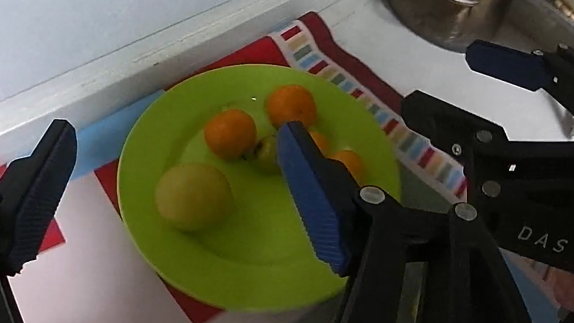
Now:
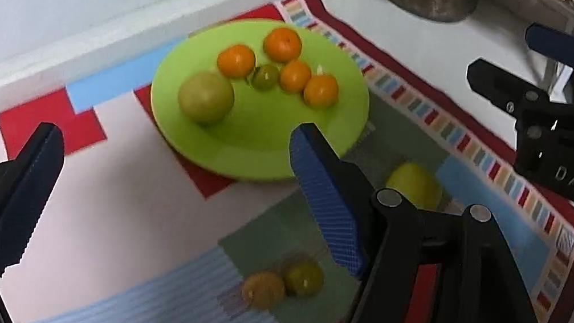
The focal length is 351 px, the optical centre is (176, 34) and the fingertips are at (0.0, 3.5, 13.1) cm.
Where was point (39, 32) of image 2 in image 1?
out of view
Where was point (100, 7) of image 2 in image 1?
[44, 60]
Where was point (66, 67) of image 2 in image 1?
[7, 139]
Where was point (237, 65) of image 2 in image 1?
[232, 140]
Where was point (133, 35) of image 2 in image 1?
[91, 94]
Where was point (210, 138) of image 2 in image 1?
[199, 252]
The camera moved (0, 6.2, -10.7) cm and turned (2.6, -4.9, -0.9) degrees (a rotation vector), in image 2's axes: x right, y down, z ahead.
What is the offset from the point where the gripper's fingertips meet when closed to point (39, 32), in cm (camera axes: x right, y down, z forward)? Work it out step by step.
Match in image 1: out of view, so can't triangulate
Depth ≈ 35.3 cm
Right of the camera ≈ -14.7 cm
Down from the camera ≈ -0.2 cm
From the fingertips = (right, down, depth) - fingertips = (-14.7, -0.2, 35.3) - (0.0, 3.5, 13.1) = (-14.7, -3.7, 22.2) cm
Between the fingers? no
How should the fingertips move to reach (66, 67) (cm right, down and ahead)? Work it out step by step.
Match in image 1: (7, 139)
Lens distortion: too large to triangulate
Depth ≈ 36.9 cm
Right of the camera ≈ -12.0 cm
Down from the camera ≈ 3.6 cm
From the fingertips = (right, down, depth) - fingertips = (-12.0, 3.6, 36.9) - (0.0, 3.5, 13.1) = (-12.0, 0.1, 23.8) cm
Between the fingers? no
